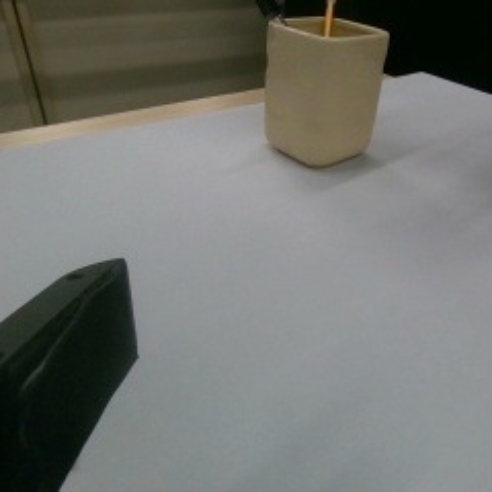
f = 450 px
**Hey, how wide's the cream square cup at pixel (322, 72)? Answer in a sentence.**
The cream square cup at pixel (322, 72) measures 10.0 cm across.

